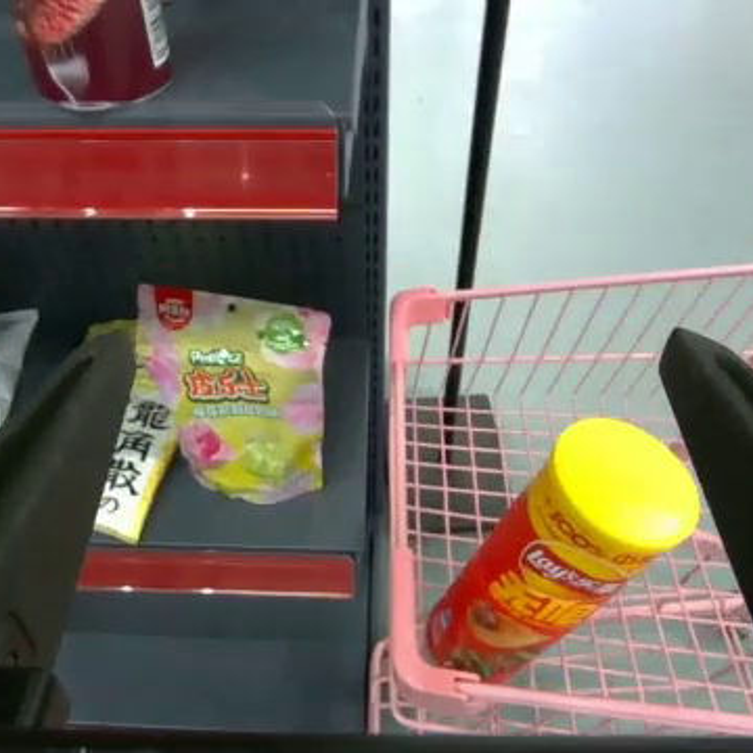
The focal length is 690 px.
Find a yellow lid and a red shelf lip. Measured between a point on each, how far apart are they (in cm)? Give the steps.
Yellow lid: at (628, 488), depth ≈ 30.6 cm
Red shelf lip: at (76, 174), depth ≈ 32.5 cm
Offset in the image plane ≈ 29.0 cm
Depth offset = 32.5 - 30.6 = 1.9 cm
Total distance = sqrt(offset in the image plane^2 + depth offset^2) = sqrt(29.0^2 + 1.9^2) = 29.1 cm
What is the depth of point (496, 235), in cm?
177.1
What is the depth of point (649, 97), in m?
2.187
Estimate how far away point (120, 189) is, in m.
0.326
